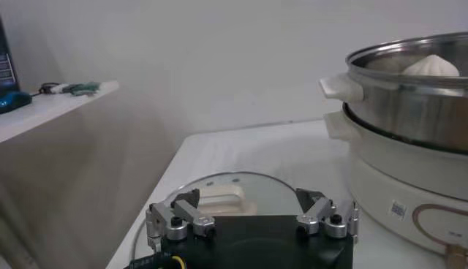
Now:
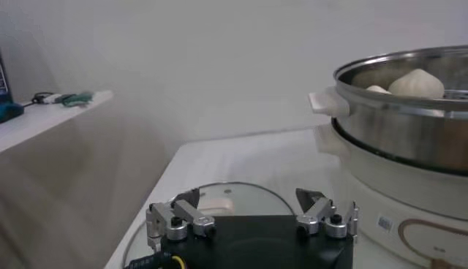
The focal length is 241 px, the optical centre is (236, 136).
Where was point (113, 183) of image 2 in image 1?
[119, 175]
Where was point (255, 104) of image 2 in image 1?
[262, 95]
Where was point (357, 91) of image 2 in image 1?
[370, 74]
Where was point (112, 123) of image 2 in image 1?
[118, 115]
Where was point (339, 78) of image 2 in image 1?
[352, 62]
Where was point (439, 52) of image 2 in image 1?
[453, 38]
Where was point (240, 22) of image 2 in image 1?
[247, 11]
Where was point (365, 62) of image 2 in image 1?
[379, 48]
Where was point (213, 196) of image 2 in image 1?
[222, 185]
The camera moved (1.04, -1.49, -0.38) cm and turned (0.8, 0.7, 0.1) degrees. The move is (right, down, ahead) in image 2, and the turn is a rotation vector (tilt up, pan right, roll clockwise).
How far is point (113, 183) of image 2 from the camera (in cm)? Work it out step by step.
Match in image 1: (119, 175)
Lens distortion: small
With the camera's turn undone = (119, 175) rotated by (-0.8, -0.7, -0.1) degrees = (115, 179)
Parallax in y = 179 - 183 = -4 px, too small to triangulate
Estimated depth ≈ 85.0 cm
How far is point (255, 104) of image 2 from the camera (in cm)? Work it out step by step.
Match in image 1: (262, 95)
Lens distortion: small
With the camera's turn undone = (262, 95) rotated by (-0.8, -0.7, -0.1) degrees = (259, 98)
Parallax in y = 98 - 104 = -6 px, too small to triangulate
Estimated depth ≈ 70.0 cm
